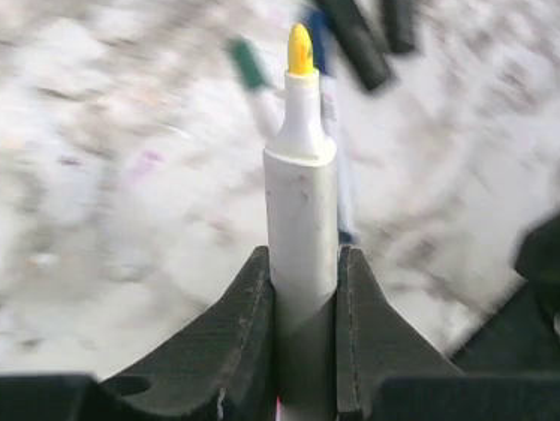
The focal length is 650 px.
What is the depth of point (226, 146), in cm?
35.0
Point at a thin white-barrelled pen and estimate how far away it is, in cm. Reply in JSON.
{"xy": [298, 153], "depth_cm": 10.3}
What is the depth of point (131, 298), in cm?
31.0
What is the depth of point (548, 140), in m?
0.495
